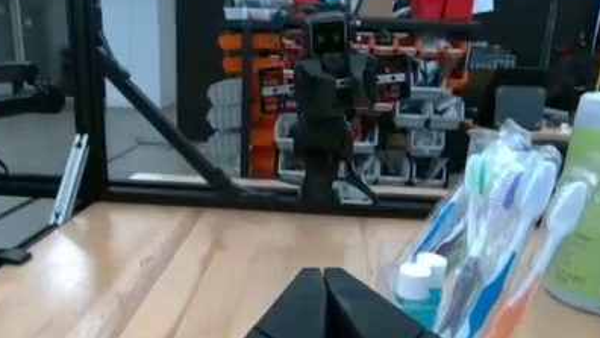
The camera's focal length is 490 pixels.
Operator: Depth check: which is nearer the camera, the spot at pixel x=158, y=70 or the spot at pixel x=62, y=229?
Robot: the spot at pixel x=62, y=229
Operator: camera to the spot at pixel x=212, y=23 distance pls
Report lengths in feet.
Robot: about 15.9 feet
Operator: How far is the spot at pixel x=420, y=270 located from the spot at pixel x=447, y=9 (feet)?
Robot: about 6.8 feet
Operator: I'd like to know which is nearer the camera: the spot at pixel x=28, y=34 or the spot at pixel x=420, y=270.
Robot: the spot at pixel x=420, y=270
